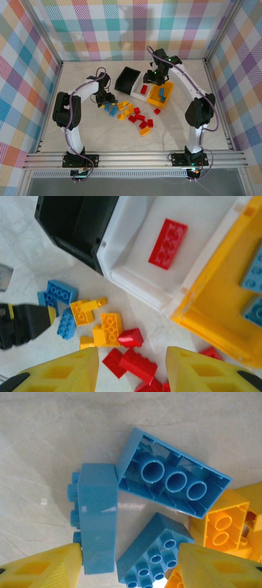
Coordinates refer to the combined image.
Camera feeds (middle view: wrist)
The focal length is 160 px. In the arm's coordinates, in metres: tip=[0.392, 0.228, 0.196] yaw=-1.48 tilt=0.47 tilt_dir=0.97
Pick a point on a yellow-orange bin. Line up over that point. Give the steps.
Yellow-orange bin: at (213, 306)
Spot straight below the gripper: (167, 304)
Error right in the image ≈ 0.059 m
Error up in the image ≈ -0.008 m
Image right, in the arm's axes = (cos(yaw), sin(yaw)) = (cos(-1.48), sin(-1.48)) = (0.091, -0.996)
Image up, in the arm's axes = (-sin(yaw), cos(yaw)) = (0.996, 0.091)
Move = error right × image right + error up × image up = 0.059 × (0.091, -0.996) + (-0.008) × (0.996, 0.091) = (-0.003, -0.059) m
Goal = tip + move = (0.392, 0.228) + (-0.003, -0.059) = (0.389, 0.169) m
Length of the move = √((-0.003)² + (-0.059)²) = 0.059 m
Already lined up (within 0.02 m)? 0.059 ≥ 0.02, so no
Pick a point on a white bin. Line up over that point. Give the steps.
White bin: at (135, 273)
Spot straight below the gripper: (167, 304)
Error right in the image ≈ -0.062 m
Error up in the image ≈ 0.040 m
Image right, in the arm's axes = (cos(yaw), sin(yaw)) = (cos(-1.48), sin(-1.48)) = (0.091, -0.996)
Image up, in the arm's axes = (-sin(yaw), cos(yaw)) = (0.996, 0.091)
Move = error right × image right + error up × image up = -0.062 × (0.091, -0.996) + 0.040 × (0.996, 0.091) = (0.034, 0.065) m
Goal = tip + move = (0.392, 0.228) + (0.034, 0.065) = (0.426, 0.293) m
Length of the move = √(0.034² + 0.065²) = 0.073 m
Already lined up (within 0.02 m)? 0.073 ≥ 0.02, so no
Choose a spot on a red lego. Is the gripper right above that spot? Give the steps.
Red lego: at (168, 243)
Spot straight below the gripper: (167, 304)
Error right in the image ≈ -0.005 m
Error up in the image ≈ 0.082 m
Image right, in the arm's axes = (cos(yaw), sin(yaw)) = (cos(-1.48), sin(-1.48)) = (0.091, -0.996)
Image up, in the arm's axes = (-sin(yaw), cos(yaw)) = (0.996, 0.091)
Move = error right × image right + error up × image up = -0.005 × (0.091, -0.996) + 0.082 × (0.996, 0.091) = (0.081, 0.012) m
Goal = tip + move = (0.392, 0.228) + (0.081, 0.012) = (0.473, 0.240) m
Length of the move = √(0.081² + 0.012²) = 0.082 m
Lined up (within 0.02 m)? 0.082 ≥ 0.02, so no
